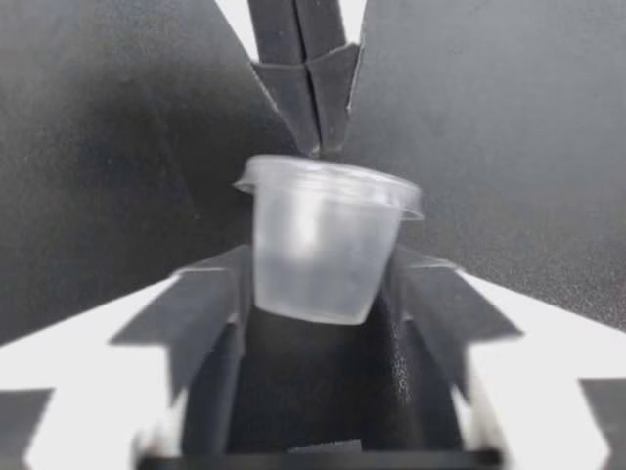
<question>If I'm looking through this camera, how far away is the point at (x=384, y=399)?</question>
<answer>~6.2 in.</answer>
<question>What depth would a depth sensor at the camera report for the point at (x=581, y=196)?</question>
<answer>~7.2 in.</answer>
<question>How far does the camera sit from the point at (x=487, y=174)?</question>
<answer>~7.2 in.</answer>
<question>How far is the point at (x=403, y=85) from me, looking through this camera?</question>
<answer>~7.4 in.</answer>
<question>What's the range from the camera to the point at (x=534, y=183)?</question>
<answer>~7.2 in.</answer>
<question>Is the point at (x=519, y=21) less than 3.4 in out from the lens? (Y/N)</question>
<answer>N.</answer>
